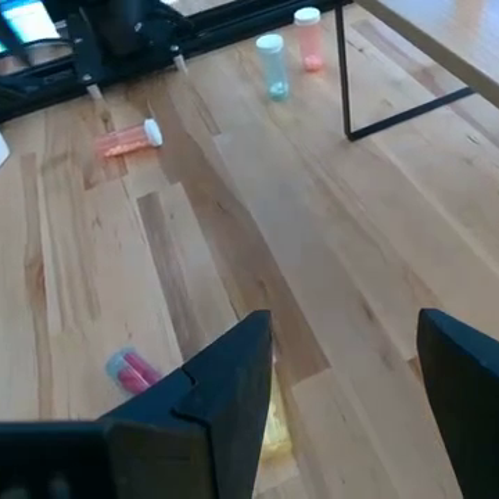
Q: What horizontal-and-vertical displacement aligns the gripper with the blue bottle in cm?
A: Left by 5.1cm, then up by 9.2cm
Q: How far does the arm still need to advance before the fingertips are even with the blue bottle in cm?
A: Approx. 39.2cm
